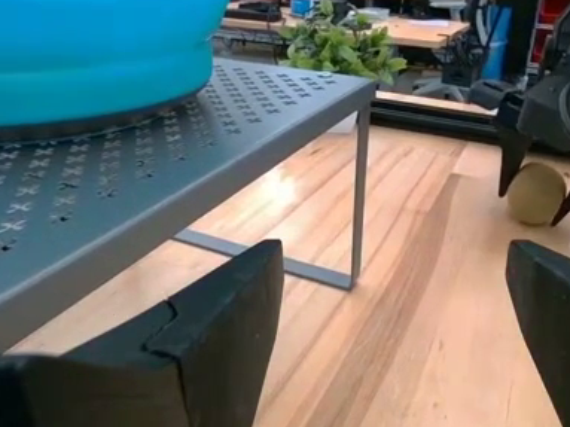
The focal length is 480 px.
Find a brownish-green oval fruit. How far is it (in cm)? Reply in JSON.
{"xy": [538, 186], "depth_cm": 43.7}
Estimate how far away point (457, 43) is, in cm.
201.7
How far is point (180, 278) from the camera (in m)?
0.356
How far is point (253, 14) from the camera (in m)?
2.143
